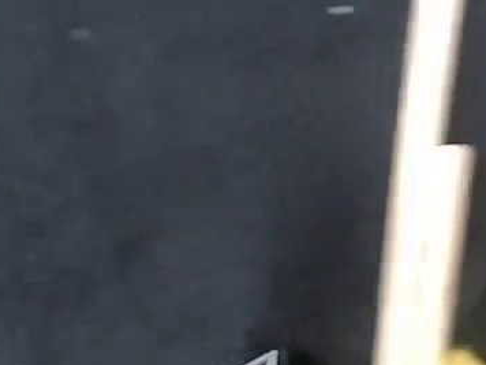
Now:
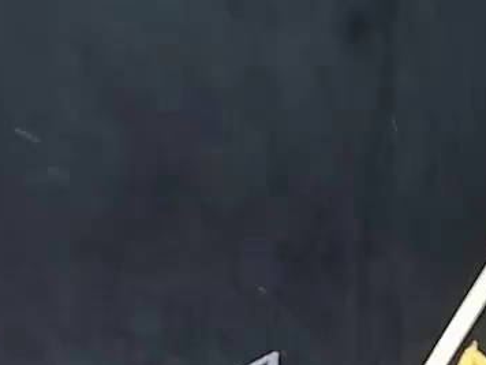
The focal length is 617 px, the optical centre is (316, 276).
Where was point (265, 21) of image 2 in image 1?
out of view
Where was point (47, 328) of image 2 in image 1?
out of view
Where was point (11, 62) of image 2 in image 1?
out of view
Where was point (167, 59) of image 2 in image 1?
out of view
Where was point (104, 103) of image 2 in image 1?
out of view
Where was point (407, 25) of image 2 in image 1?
out of view
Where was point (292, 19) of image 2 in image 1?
out of view
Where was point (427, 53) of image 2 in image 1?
out of view
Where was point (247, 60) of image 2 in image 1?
out of view
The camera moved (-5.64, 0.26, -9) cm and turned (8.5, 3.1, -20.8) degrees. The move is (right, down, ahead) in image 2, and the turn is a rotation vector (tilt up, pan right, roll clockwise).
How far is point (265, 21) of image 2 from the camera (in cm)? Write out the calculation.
Same point in image 1: out of view, so can't triangulate
Depth by eye ≈ 21.4 cm
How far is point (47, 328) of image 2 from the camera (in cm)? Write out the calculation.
Same point in image 1: out of view, so can't triangulate
Depth by eye ≈ 22.1 cm
